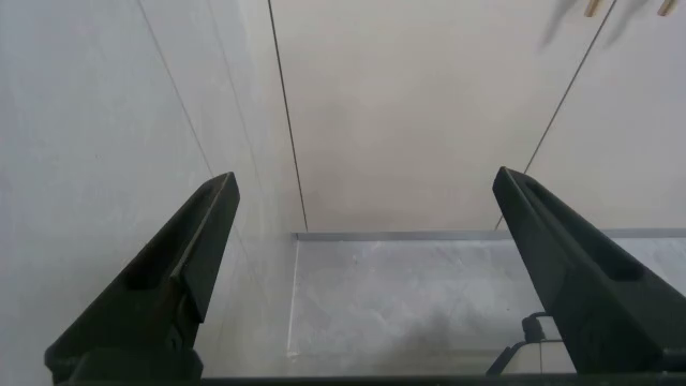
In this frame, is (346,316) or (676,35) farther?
(346,316)

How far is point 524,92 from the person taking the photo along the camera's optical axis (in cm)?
46.9

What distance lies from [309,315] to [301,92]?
0.447 m

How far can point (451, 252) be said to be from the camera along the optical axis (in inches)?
30.97

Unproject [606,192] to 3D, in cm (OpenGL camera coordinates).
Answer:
(49.6, 0.8, -64.7)

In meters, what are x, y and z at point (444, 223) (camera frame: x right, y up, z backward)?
(0.207, -0.053, -0.698)

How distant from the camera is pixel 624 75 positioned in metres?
0.458

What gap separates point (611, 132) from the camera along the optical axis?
535 mm

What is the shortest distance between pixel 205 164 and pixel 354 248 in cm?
53.5

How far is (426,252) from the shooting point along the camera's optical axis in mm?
787

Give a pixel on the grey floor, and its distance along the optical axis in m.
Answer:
[407,300], 0.726 m

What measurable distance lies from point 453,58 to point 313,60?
0.172m

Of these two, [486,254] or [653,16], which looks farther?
[486,254]

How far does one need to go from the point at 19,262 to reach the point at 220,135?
8.26 inches

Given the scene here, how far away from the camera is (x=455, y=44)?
415 mm

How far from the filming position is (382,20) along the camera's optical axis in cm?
39.2

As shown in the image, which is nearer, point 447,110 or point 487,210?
point 447,110

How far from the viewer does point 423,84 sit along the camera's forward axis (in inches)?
17.92
